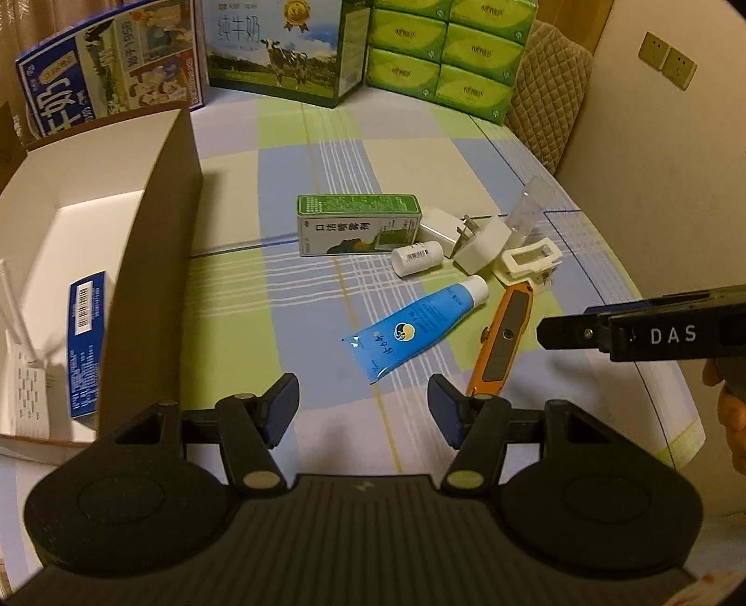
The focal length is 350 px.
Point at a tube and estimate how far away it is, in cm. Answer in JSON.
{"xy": [410, 331], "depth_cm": 29.5}
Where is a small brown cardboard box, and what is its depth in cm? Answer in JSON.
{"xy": [107, 196], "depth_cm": 35.4}
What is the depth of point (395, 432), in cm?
25.3
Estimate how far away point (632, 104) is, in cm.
60.7
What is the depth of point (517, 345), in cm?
28.8
